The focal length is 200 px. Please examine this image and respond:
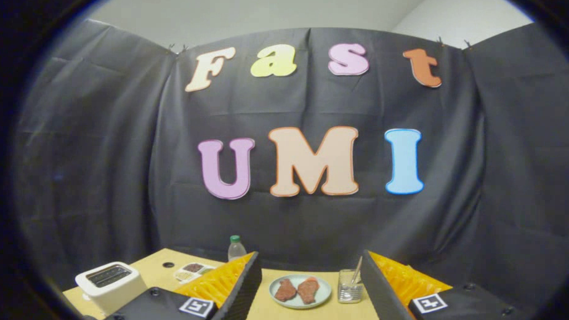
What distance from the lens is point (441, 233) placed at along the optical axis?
66.1 cm

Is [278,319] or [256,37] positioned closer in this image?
[278,319]

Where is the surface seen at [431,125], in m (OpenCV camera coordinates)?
(0.672, -0.208, 0.747)

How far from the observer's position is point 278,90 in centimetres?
91.5

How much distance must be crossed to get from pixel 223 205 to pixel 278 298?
54.2cm

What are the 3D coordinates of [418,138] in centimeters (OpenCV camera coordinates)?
(58.6, -12.4, 75.2)

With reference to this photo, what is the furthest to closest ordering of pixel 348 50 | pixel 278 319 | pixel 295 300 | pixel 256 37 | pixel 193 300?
pixel 256 37
pixel 348 50
pixel 295 300
pixel 278 319
pixel 193 300

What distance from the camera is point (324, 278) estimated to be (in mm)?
635

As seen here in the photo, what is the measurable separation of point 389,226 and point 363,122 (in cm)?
53.8

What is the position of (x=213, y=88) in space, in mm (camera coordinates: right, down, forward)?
(-392, -445, 994)

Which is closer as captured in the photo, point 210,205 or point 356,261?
point 356,261

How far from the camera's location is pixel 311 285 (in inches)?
21.51

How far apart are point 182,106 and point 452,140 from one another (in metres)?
1.41

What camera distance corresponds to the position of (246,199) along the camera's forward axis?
2.863 feet

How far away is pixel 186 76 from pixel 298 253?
1.29m

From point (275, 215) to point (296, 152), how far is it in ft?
1.06

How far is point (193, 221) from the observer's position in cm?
91.0

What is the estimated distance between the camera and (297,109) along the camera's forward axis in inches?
34.70

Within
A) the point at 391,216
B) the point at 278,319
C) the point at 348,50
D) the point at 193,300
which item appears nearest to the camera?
the point at 193,300

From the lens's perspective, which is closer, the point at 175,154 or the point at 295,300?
the point at 295,300

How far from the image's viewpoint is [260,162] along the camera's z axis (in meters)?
0.88

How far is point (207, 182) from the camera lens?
91.7cm

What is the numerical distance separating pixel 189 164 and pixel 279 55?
787mm
